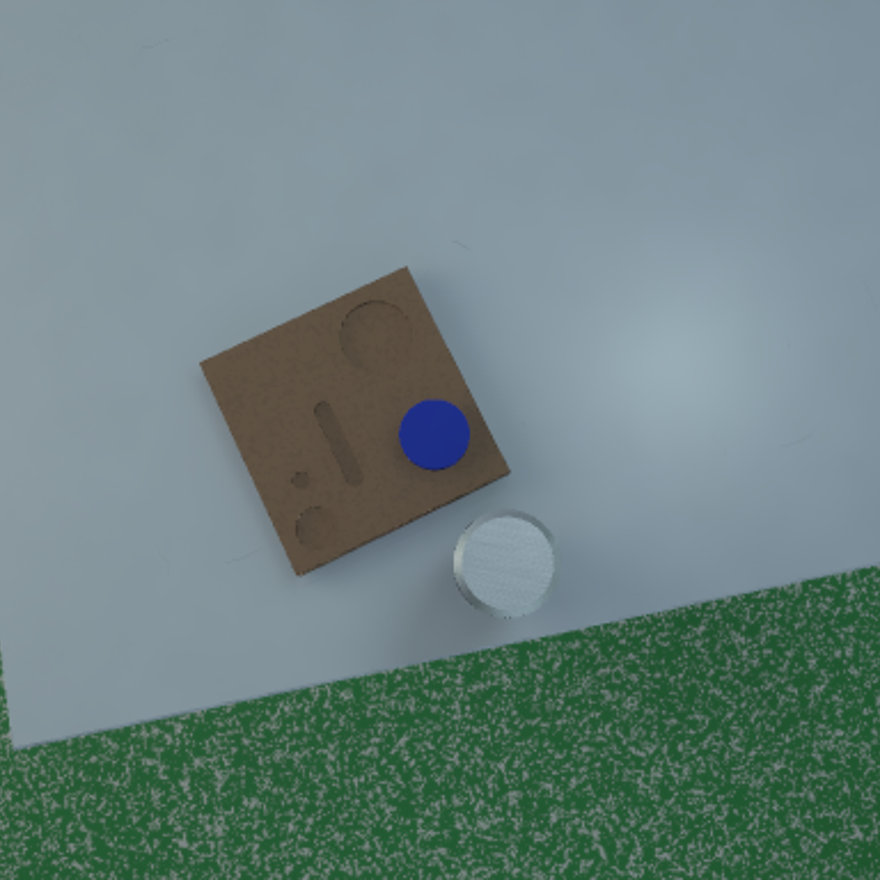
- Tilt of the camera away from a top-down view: 10°
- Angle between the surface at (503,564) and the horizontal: 0°
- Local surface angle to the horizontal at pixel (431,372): 0°
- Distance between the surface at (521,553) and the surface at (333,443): 180 millimeters
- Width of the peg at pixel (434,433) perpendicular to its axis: 44 millimeters
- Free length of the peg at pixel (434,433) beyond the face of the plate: 10 millimeters
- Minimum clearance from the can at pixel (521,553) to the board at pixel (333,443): 24 millimeters
